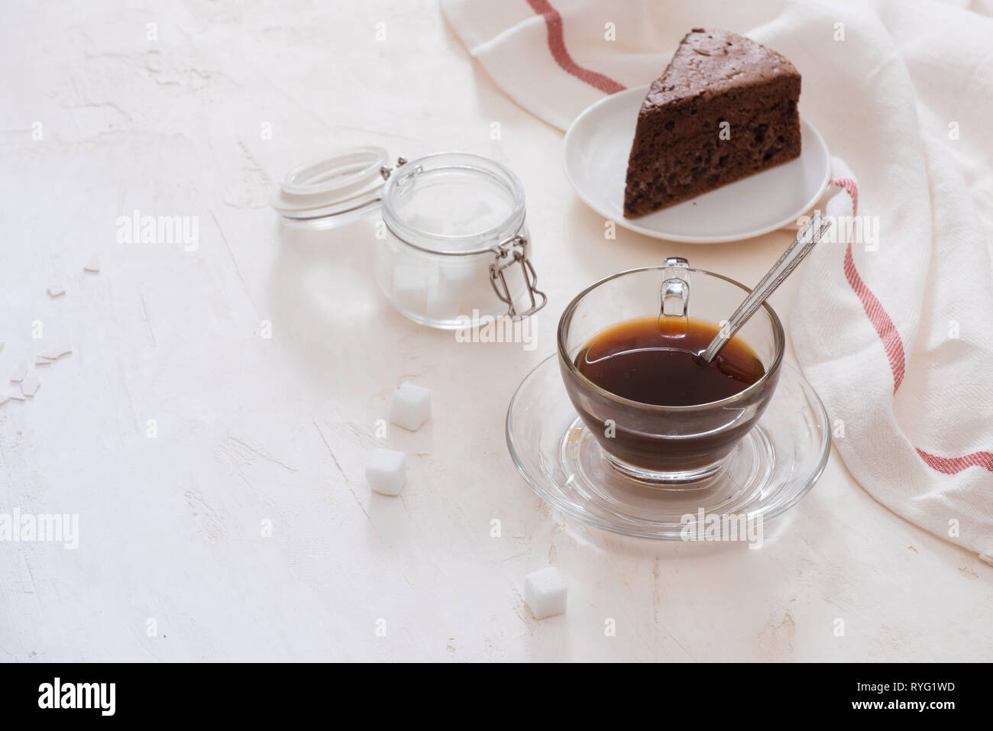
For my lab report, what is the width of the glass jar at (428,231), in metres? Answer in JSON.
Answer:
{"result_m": 0.082}
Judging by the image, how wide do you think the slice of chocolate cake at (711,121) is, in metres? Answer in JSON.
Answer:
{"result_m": 0.072}
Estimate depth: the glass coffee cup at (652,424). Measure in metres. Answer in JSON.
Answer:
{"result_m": 0.586}
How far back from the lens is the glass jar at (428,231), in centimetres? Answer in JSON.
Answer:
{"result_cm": 71.9}
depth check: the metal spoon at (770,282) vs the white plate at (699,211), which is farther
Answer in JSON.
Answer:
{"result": "white plate"}
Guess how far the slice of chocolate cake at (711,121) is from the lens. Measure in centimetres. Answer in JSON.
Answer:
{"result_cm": 77.9}
